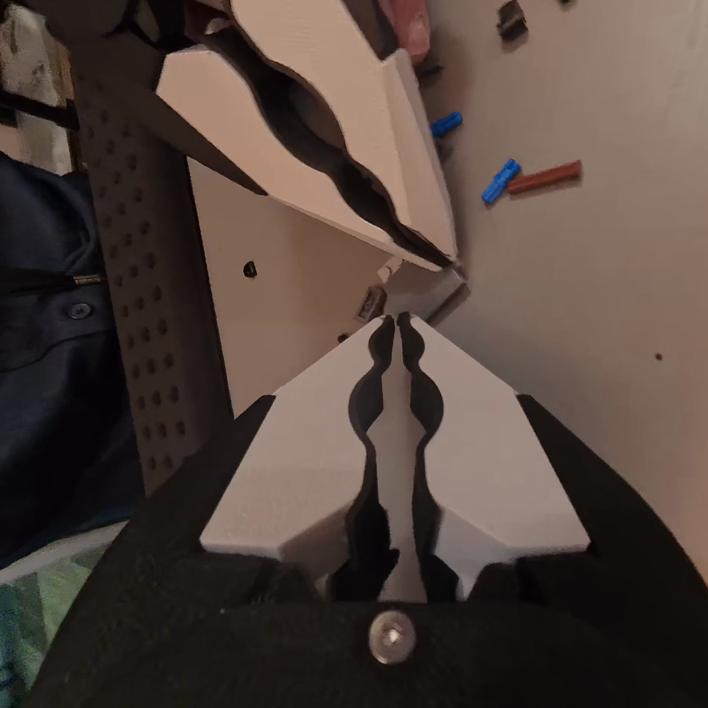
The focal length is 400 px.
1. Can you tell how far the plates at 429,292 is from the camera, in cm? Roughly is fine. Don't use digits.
sixteen centimetres
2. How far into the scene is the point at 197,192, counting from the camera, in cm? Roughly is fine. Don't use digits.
twenty-seven centimetres
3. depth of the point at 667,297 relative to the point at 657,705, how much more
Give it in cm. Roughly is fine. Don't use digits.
seven centimetres
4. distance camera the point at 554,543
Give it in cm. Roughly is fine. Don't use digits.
six centimetres
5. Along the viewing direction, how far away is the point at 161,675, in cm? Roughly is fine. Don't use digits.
five centimetres
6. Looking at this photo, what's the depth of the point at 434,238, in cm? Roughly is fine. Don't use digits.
thirteen centimetres
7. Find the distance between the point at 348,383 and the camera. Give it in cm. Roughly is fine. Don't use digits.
ten centimetres
